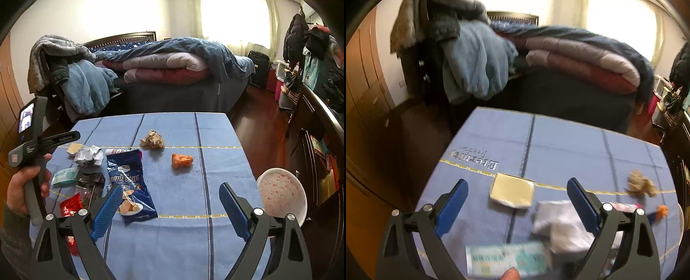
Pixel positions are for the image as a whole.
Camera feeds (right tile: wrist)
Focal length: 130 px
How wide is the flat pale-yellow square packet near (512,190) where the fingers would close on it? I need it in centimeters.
5.3 cm
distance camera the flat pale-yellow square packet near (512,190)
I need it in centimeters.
15.3 cm
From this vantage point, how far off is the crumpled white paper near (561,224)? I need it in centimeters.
10.9 cm
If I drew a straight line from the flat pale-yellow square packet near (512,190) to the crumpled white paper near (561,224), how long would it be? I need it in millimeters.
71 mm
